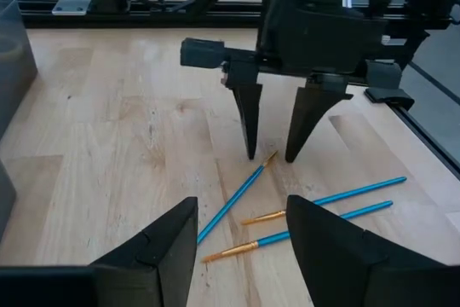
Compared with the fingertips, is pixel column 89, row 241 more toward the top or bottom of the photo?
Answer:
bottom
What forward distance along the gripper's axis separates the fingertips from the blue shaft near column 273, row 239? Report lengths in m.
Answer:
0.078
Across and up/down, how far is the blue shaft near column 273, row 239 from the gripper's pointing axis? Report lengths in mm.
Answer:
right 33, then down 75
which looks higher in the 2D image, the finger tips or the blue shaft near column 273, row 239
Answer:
the finger tips
